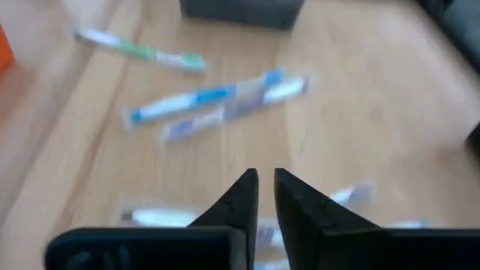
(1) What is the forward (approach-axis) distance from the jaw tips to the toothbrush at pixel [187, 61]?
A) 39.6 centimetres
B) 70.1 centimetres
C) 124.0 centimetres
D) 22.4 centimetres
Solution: D) 22.4 centimetres
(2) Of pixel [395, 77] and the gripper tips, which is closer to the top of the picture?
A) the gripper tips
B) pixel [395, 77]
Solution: B) pixel [395, 77]
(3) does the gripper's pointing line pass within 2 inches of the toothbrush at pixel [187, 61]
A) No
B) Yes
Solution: A) No
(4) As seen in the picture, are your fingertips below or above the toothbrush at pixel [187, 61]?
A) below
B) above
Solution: A) below
